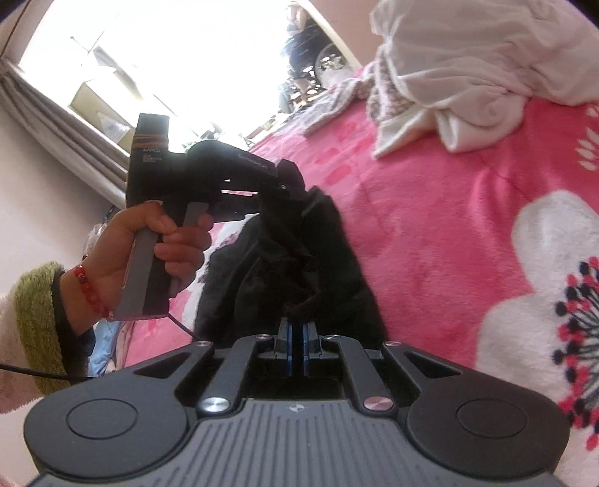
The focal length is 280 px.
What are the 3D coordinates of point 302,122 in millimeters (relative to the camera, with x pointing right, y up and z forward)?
(12, 310, 595)

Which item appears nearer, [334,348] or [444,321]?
[334,348]

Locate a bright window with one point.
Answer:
(168, 56)

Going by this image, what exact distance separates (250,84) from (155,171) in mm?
2609

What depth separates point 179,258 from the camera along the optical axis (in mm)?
203

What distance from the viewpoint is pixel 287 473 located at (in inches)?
1.49

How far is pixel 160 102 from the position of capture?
2.235 m

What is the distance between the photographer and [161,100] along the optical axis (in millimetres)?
2238

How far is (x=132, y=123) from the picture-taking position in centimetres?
176.8

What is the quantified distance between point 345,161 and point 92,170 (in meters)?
1.788

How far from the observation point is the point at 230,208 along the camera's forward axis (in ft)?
0.952

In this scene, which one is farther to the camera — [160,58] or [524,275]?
[160,58]

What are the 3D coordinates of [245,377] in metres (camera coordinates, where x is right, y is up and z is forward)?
(-0.014, -0.032, 0.069)

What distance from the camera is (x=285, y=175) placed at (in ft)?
0.867

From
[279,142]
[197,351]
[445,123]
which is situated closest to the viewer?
[197,351]

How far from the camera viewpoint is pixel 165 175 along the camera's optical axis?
0.198m

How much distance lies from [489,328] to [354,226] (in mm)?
178

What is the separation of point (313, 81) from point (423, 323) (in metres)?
2.176
